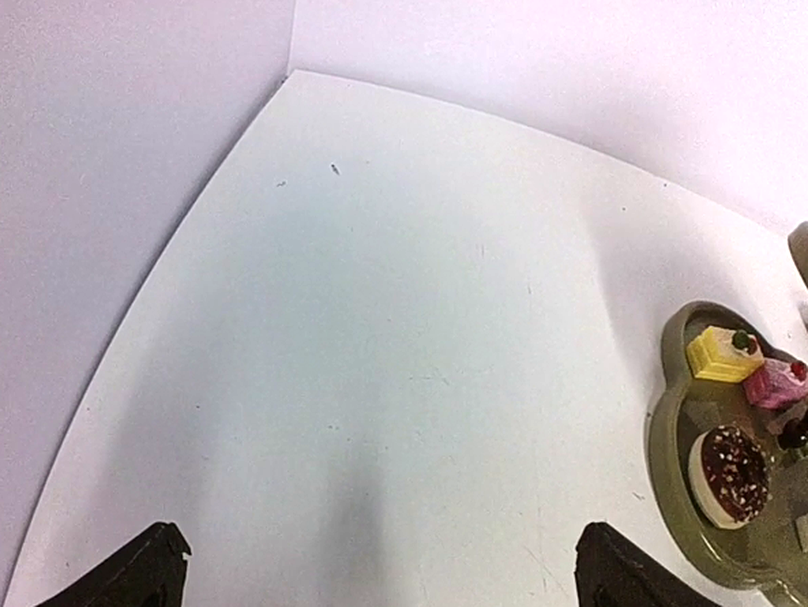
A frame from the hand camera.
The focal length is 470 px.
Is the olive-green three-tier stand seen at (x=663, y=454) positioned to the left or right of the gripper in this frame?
Right
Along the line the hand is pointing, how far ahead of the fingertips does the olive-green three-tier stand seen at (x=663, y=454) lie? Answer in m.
~0.123 m
